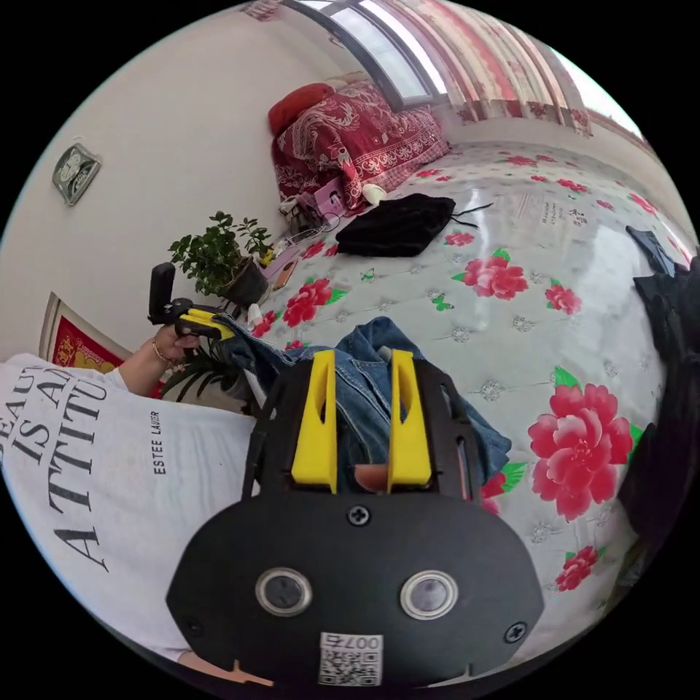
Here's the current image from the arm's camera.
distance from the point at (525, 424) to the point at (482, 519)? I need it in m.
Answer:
0.341 metres
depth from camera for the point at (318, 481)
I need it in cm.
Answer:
5.9 centimetres
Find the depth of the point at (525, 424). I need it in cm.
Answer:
25.3 centimetres
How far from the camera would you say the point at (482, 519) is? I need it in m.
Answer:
0.039 metres
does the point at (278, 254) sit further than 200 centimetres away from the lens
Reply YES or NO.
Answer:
NO
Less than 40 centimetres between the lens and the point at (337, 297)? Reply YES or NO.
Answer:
NO
